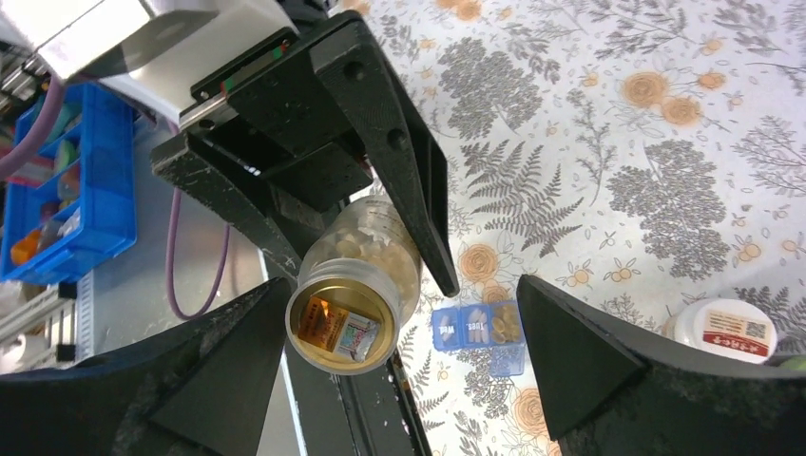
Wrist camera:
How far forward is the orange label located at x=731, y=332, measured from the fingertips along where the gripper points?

0.027 meters

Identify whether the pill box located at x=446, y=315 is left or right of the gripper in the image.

right

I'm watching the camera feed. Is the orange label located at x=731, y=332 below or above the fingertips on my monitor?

below

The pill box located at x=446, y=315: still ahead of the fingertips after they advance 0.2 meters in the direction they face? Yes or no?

no

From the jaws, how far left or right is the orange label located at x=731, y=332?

right: 0.191 meters

